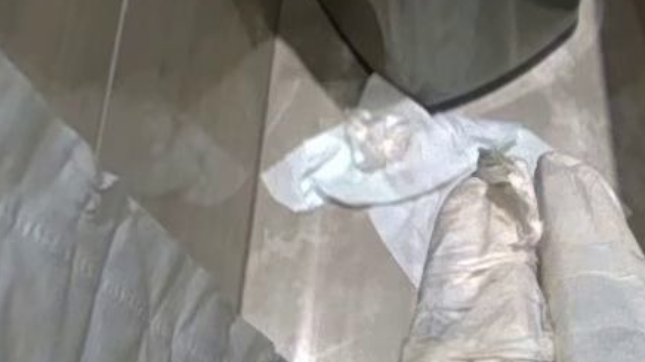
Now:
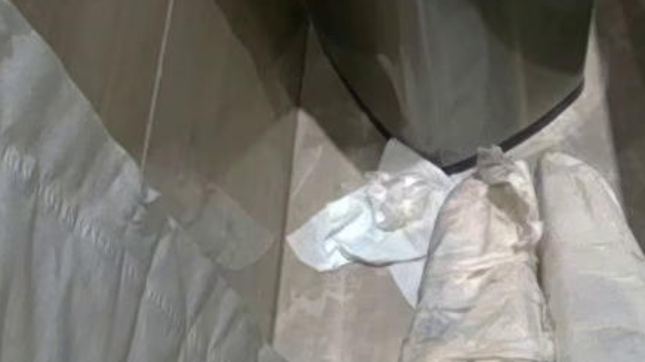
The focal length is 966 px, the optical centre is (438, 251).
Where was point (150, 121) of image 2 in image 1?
[114, 57]
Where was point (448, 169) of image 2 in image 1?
[432, 108]
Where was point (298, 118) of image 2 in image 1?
[275, 48]
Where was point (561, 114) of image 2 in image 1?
[552, 54]
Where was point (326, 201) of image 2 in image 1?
[303, 138]
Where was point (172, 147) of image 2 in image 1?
[141, 74]
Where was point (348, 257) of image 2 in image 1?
[324, 198]
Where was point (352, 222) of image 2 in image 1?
[330, 161]
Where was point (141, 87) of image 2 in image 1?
[104, 22]
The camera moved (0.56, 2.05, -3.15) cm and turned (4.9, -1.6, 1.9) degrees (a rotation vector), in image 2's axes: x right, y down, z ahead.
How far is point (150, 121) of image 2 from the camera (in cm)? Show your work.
In image 1: (114, 57)
Lens distortion: small
Without the rotation = (114, 57) rotated by (-4.9, 1.6, -1.9) degrees = (143, 153)
Disparity in y = 153 − 121 = 32 px
Pixels from centre = 153 − 251 = -98 px
Depth = (focal length × move down − pixels from centre × move ahead) ÷ disparity = (966 × 2.05 − (-98) × (-3.15)) ÷ 32 = (1980.3 − 308.7) ÷ 32 = 1671.6 ÷ 32 = 52.2 cm
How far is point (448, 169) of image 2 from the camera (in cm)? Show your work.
In image 1: (432, 108)
Lens distortion: small
Without the rotation = (432, 108) rotated by (-4.9, 1.6, -1.9) degrees = (456, 191)
Disparity in y = 191 − 169 = 22 px
Pixels from centre = 191 − 251 = -60 px
Depth = (focal length × move down − pixels from centre × move ahead) ÷ disparity = (966 × 2.05 − (-60) × (-3.15)) ÷ 22 = (1980.3 − 189) ÷ 22 = 1791.3 ÷ 22 = 81.4 cm
